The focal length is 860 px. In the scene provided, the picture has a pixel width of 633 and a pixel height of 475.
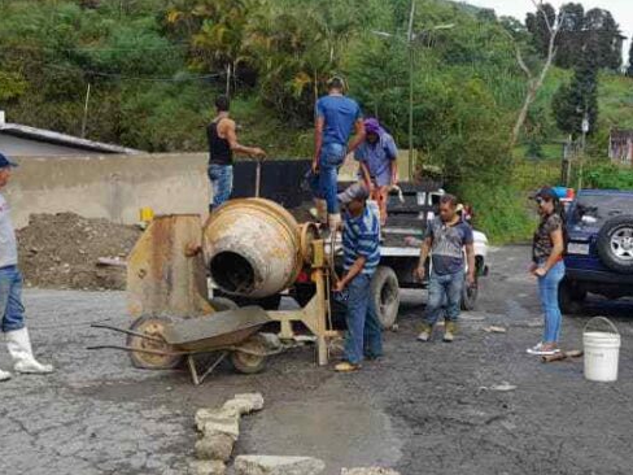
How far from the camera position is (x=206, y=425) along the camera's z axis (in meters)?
6.09

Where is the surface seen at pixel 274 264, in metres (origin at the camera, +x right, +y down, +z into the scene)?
(-0.40, 0.25, 8.22)

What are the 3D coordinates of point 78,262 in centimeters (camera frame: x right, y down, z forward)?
(-443, 47, 1645)

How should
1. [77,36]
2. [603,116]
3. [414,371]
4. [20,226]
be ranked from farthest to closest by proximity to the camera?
[603,116] → [77,36] → [20,226] → [414,371]

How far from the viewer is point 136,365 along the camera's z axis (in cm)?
830

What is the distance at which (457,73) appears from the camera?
37444 mm

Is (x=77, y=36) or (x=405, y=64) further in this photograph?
(x=77, y=36)

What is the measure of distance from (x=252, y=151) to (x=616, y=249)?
549 cm

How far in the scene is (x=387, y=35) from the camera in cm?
2975

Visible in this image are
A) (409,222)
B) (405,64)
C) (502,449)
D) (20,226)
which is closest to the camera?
(502,449)

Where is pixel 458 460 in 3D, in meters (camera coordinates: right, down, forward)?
(0.97, 1.53, 5.81)

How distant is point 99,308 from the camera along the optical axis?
12.5 metres

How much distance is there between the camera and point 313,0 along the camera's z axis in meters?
44.6

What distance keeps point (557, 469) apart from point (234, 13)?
31.8 metres

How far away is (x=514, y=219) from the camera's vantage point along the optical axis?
101ft

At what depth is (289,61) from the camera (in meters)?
31.6

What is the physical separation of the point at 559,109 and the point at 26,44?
26489 millimetres

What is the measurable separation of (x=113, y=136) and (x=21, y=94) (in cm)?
396

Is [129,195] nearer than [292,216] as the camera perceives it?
No

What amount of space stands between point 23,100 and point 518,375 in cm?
3120

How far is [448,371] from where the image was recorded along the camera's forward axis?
847 cm

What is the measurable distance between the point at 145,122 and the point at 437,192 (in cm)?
2436

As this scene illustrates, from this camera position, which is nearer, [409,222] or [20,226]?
[409,222]
